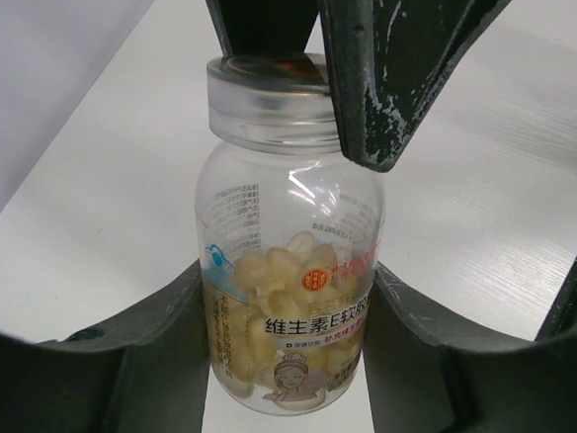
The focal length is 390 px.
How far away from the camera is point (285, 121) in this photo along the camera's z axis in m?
0.086

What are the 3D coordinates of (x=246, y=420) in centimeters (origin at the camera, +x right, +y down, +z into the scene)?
(-4.7, 22.7, 42.8)

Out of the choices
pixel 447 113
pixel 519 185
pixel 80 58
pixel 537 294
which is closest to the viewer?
pixel 537 294

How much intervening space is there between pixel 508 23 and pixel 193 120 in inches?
17.10

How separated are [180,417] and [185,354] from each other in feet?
0.046

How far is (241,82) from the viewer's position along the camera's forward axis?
0.085 meters

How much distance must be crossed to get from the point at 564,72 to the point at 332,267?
0.499m

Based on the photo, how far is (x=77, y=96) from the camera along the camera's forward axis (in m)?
0.597

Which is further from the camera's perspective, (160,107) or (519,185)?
(160,107)

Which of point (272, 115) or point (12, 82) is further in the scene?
point (12, 82)

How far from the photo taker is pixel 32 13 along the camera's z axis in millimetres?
493

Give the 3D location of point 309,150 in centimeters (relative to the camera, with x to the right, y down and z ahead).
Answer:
(0.5, -1.6, 9.1)

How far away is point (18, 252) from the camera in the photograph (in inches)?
22.32

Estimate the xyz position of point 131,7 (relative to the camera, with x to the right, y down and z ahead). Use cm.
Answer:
(-24.5, -32.7, 60.2)

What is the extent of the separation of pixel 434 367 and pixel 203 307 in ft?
0.229

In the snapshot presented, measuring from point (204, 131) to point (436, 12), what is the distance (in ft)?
1.661

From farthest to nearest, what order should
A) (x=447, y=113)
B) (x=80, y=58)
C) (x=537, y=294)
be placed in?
(x=80, y=58) > (x=447, y=113) > (x=537, y=294)

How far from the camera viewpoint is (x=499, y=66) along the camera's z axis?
46.4 centimetres

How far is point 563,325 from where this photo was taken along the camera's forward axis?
37.9cm

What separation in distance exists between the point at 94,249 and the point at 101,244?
12mm

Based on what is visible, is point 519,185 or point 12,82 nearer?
point 519,185

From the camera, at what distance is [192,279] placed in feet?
0.376

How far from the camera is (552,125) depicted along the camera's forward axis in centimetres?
43.0
